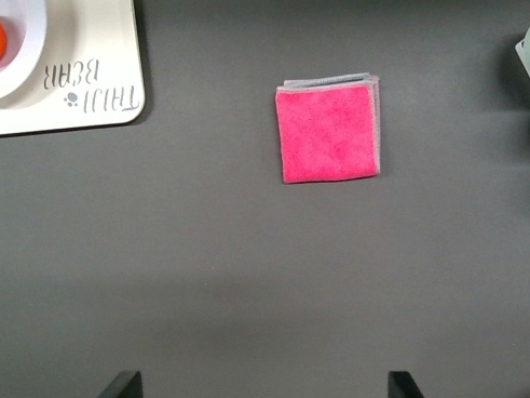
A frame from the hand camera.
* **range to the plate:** 56 centimeters.
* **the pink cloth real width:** 12 centimeters.
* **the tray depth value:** 56 centimeters.
